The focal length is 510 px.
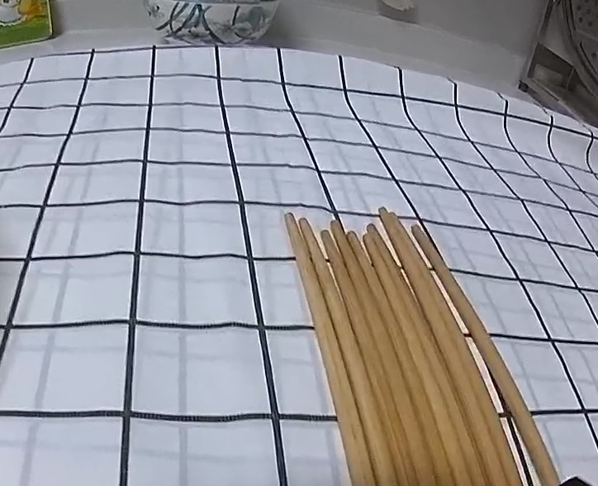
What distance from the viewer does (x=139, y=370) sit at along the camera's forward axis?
0.509 feet

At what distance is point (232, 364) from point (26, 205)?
0.433 ft

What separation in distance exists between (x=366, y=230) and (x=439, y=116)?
18.7 cm

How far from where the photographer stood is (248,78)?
1.177ft

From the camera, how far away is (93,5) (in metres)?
0.452

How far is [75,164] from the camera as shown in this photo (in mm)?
248

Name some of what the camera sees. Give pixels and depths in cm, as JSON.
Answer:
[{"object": "checked cloth", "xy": [94, 285], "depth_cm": 18.2}]

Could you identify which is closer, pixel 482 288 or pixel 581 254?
pixel 482 288

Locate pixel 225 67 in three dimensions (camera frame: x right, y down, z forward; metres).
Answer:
(-0.047, -0.132, 0.359)

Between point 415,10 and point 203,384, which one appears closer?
point 203,384

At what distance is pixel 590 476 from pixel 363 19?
483 millimetres

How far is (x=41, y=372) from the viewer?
0.146 meters

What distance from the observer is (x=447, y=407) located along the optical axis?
6.51 inches

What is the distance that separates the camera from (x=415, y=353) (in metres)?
0.183

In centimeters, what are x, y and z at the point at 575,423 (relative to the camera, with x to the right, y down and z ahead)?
(12.0, 6.4, 18.0)

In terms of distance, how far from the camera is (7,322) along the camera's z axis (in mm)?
160

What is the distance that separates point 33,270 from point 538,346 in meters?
0.220
